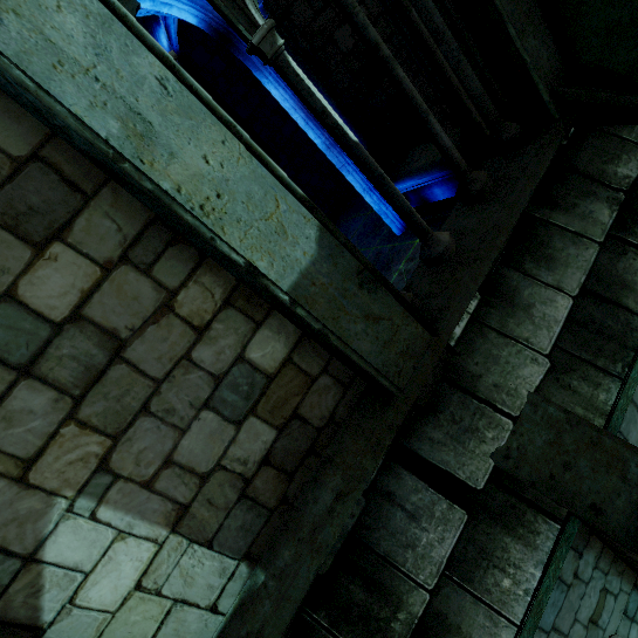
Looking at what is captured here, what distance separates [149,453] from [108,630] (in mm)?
1186

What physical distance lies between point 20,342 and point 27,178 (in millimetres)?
919

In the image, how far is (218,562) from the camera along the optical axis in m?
2.80

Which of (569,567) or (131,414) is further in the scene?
(569,567)

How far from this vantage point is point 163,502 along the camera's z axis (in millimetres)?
2587

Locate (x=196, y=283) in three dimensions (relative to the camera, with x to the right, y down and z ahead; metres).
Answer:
(-0.84, -0.24, 2.58)

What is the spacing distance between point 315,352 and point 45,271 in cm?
187

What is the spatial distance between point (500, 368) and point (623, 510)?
51.2 inches

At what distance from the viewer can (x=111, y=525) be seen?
2441mm

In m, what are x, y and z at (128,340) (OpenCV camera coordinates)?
(-1.22, 0.13, 2.42)

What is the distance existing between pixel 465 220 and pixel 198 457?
10.7 feet

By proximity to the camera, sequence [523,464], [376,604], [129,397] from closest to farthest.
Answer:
[129,397] → [376,604] → [523,464]

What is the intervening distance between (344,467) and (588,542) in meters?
2.53

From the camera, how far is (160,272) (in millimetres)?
2473

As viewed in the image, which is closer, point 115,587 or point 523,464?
point 115,587

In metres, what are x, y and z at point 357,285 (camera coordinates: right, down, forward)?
(0.28, -0.25, 2.71)

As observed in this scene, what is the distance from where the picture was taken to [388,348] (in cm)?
289

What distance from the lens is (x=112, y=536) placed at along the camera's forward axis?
2.45 m

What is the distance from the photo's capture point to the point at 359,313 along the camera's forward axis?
2.74 meters

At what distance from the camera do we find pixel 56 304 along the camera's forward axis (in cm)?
222

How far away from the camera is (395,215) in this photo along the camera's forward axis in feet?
21.9

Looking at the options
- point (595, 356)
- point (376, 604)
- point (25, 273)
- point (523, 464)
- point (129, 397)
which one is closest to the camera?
point (25, 273)
